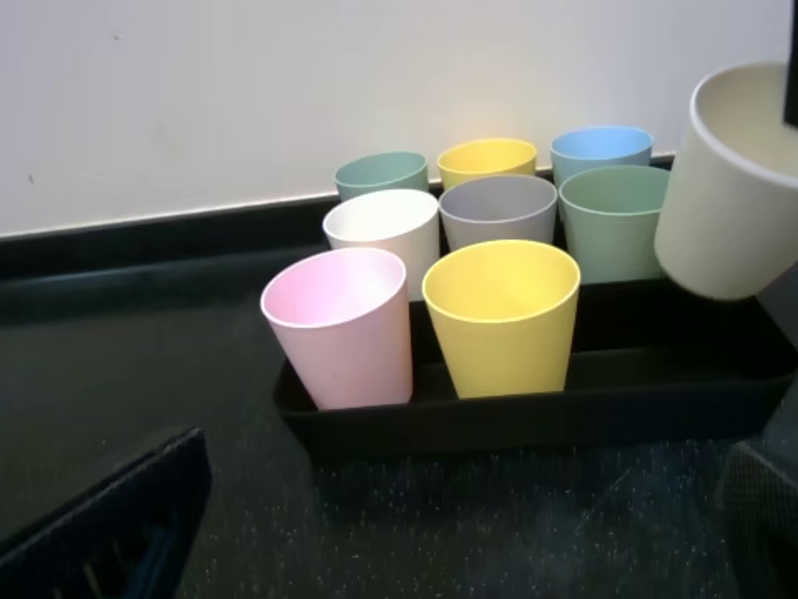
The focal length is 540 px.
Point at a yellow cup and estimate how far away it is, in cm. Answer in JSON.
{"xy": [501, 285], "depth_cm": 29.1}
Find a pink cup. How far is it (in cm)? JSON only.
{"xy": [334, 298], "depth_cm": 29.5}
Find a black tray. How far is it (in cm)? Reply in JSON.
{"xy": [682, 360], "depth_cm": 31.8}
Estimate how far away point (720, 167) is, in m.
0.208
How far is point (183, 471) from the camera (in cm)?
9.7
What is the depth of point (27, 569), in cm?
6.6
